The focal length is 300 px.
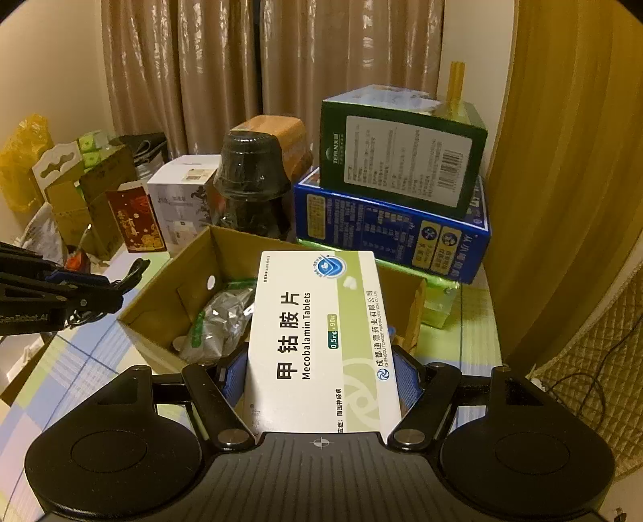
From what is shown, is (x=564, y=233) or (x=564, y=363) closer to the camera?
(x=564, y=233)

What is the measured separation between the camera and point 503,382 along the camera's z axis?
73 millimetres

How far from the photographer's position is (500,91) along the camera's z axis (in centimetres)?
39.7

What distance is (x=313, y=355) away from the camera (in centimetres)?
12.5

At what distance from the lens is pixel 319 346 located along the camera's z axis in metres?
0.128

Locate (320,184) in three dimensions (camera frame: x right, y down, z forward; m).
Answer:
(0.000, -0.128, 0.401)

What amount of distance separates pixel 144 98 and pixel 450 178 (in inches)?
70.12

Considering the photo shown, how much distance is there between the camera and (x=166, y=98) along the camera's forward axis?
1.204 m

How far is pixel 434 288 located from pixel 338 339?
1.070ft

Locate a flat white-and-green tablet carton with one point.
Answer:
(322, 341)

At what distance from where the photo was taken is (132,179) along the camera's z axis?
1.175 metres

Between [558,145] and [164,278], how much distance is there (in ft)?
2.332

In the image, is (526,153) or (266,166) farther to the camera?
(526,153)

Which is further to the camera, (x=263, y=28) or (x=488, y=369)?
(x=263, y=28)

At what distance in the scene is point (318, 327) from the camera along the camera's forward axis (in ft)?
0.442

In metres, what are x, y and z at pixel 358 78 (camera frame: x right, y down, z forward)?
(0.164, -0.859, 1.091)

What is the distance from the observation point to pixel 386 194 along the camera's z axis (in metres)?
0.373

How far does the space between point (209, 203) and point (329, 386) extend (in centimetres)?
44.2
